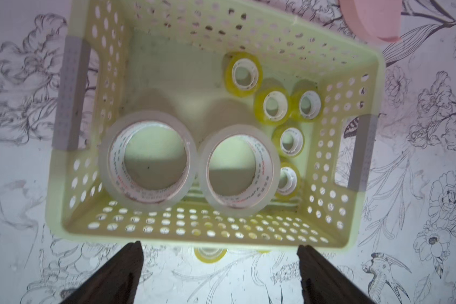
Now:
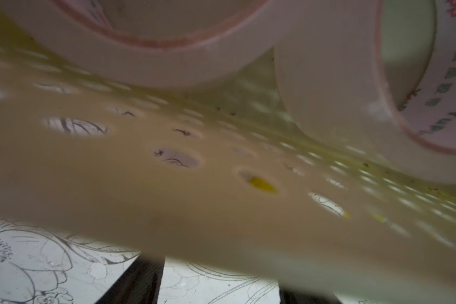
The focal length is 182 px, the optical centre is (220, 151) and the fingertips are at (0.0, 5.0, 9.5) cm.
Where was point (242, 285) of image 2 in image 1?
[205, 281]
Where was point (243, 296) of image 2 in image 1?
[207, 288]
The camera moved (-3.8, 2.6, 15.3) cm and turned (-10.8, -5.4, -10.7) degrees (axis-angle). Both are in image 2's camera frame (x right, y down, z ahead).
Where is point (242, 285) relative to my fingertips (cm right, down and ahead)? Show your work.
Same point in image 1: (205, 281)
Lens distortion: small, but non-square pixels can throw off triangulation
Depth ≈ 12.8 cm
Right of the camera ≈ 1.6 cm
Down from the camera ≈ 8.8 cm
Offset = (right, down, depth) − fingertips = (1.6, 8.8, 12.8) − (0.0, 5.0, 9.5) = (1.6, 3.8, 3.3) cm
Between the fingers? no
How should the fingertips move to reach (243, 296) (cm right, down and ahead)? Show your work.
Same point in image 1: (207, 288)
Lens distortion: small, but non-square pixels can throw off triangulation
Depth ≈ 13.1 cm
Right of the camera ≈ 1.7 cm
Down from the camera ≈ 9.8 cm
Offset = (right, down, depth) − fingertips = (1.7, 9.8, 13.1) − (0.0, 5.0, 9.5) = (1.7, 4.8, 3.6) cm
Between the fingers? no
